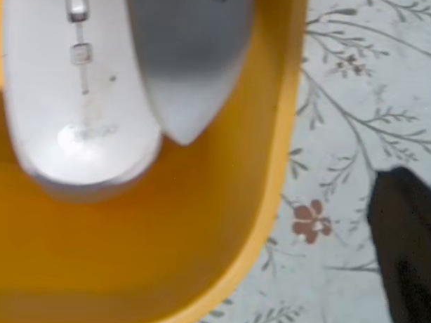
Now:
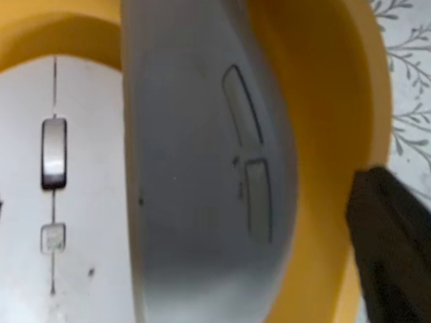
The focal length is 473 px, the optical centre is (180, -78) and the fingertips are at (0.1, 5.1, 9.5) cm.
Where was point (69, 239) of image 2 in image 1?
[93, 54]
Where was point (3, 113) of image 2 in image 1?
out of view
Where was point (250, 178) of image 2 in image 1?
out of view
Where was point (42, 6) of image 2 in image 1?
out of view
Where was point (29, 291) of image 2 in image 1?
[67, 93]
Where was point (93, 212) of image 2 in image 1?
[109, 35]
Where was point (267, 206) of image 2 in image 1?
out of view
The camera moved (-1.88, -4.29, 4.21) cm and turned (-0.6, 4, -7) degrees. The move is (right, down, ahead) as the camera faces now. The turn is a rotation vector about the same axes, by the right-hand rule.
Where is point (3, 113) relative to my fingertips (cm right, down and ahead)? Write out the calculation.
Same point in image 1: out of view, so can't triangulate
Depth by eye: about 13.8 cm
Right of the camera: about -5.2 cm
Down from the camera: about 5.2 cm
From the fingertips = (right, down, depth) - fingertips = (-5.2, 5.2, 13.8) - (0.1, 5.1, 9.5) = (-5.3, 0.1, 4.3) cm
Between the fingers? no
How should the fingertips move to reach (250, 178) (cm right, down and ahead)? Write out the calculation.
Same point in image 1: out of view, so can't triangulate
Depth by eye: about 10.2 cm
Right of the camera: about 1.5 cm
Down from the camera: about 5.2 cm
From the fingertips = (right, down, depth) - fingertips = (1.5, 5.2, 10.2) - (0.1, 5.1, 9.5) = (1.4, 0.1, 0.7) cm
Between the fingers? maybe
